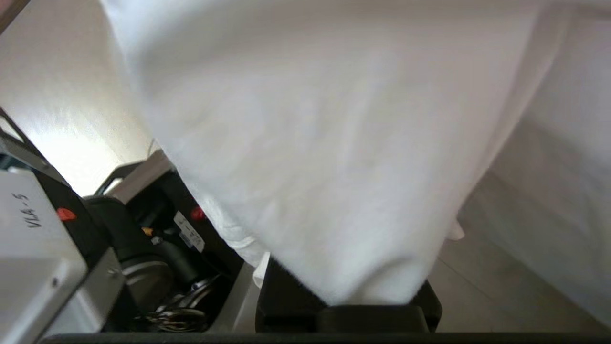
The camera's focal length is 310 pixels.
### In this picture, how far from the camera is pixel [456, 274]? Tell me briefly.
Pixel [456, 274] lies at roughly 660mm from the camera.

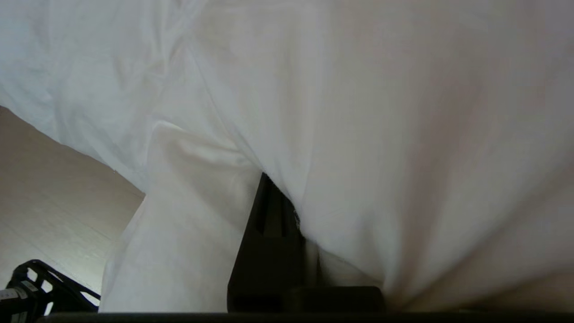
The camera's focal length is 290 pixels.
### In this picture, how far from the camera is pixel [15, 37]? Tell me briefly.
Pixel [15, 37] lies at roughly 573mm from the camera.

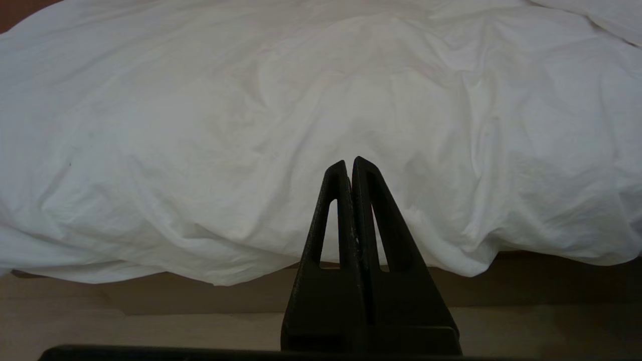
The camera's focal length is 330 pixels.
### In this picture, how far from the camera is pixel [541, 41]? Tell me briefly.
Pixel [541, 41] lies at roughly 485mm from the camera.

